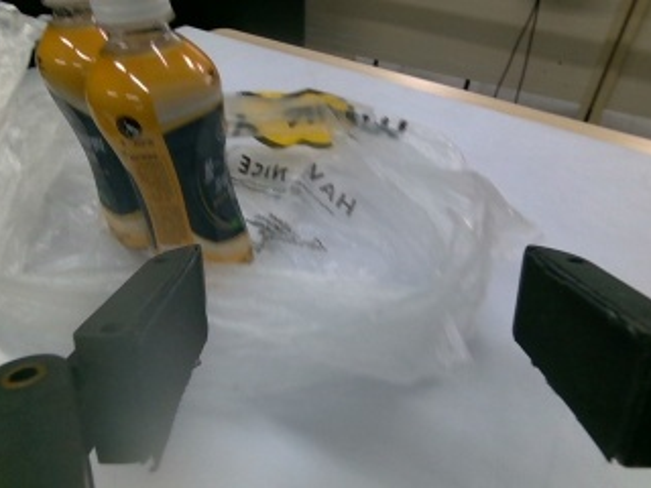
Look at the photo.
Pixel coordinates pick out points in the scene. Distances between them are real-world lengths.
point-to-point distance the spot at pixel <377, 413>–the spot at pixel <595, 308>: 15 centimetres
camera range to the spot at pixel <145, 129>: 18 centimetres
the spot at pixel <377, 413> vs the spot at pixel <416, 92> nearer camera: the spot at pixel <377, 413>
depth at the spot at pixel <595, 308>: 7 centimetres
depth reading for the spot at pixel <450, 405>: 21 centimetres
